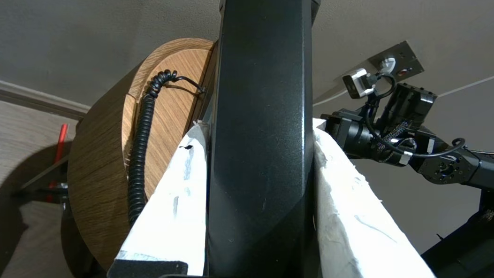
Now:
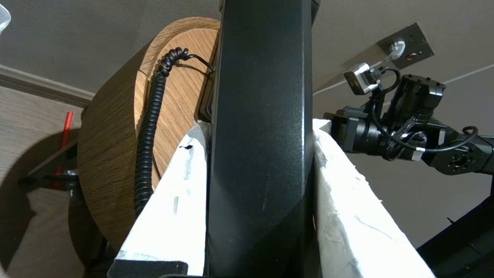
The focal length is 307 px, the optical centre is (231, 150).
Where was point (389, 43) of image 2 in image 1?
[380, 60]
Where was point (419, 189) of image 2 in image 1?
[412, 203]
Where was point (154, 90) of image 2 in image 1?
[143, 111]
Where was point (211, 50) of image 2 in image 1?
[201, 70]
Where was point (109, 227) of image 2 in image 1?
[98, 246]
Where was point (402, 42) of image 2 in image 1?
[392, 59]
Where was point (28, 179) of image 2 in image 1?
[21, 192]
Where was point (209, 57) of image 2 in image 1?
[199, 78]
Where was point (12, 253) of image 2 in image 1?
[3, 267]
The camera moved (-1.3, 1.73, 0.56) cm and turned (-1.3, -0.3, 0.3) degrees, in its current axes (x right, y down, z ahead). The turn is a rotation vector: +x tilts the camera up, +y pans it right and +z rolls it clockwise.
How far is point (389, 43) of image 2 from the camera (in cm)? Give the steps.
In image 1: (380, 60)
Lens distortion: small
Corrected for the turn = (380, 60) rotated by (1.3, 0.3, -0.3) degrees = (383, 51)
Parallax in y = 51 - 43 = 8 px, too small to triangulate
Depth ≈ 72.6 cm
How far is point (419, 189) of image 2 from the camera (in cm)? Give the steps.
In image 1: (412, 203)
Lens distortion: small
Corrected for the turn = (412, 203) rotated by (1.3, 0.3, -0.3) degrees = (414, 195)
Parallax in y = 195 - 189 = 6 px, too small to triangulate
Depth ≈ 90.0 cm
